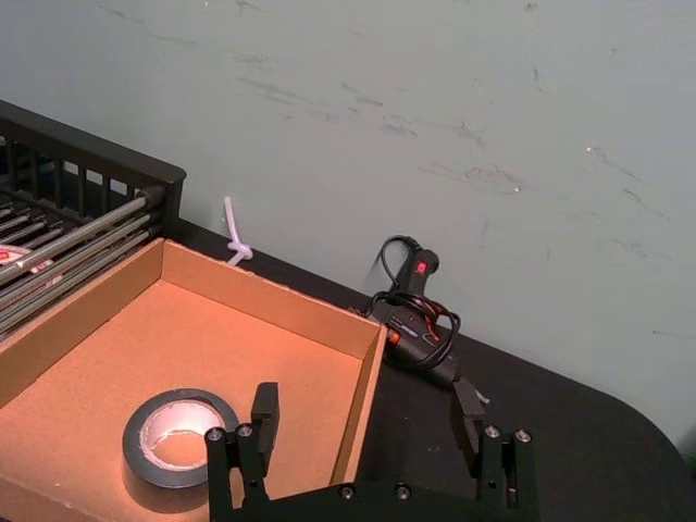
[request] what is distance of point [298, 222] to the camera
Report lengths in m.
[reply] 0.434
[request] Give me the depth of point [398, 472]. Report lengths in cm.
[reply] 27.6
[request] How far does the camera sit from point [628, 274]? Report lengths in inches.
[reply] 14.6
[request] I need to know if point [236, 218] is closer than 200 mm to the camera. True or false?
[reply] false
